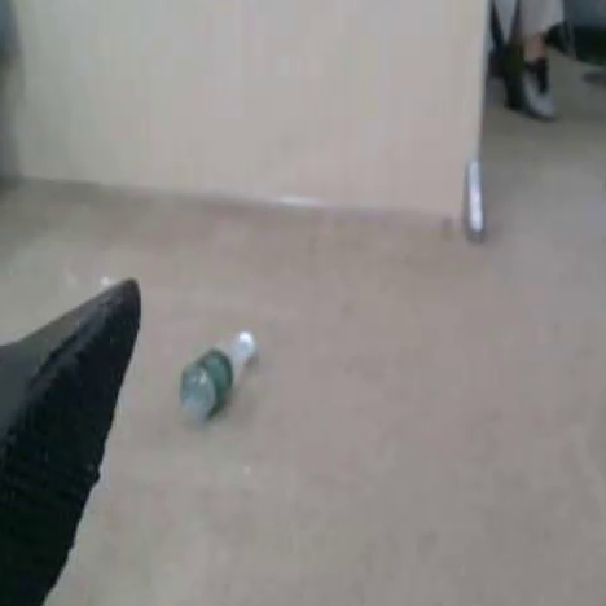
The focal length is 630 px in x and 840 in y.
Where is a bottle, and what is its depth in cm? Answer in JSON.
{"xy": [210, 380], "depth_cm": 91.6}
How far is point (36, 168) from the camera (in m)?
1.717
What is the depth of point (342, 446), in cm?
89.3
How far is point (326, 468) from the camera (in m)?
0.852
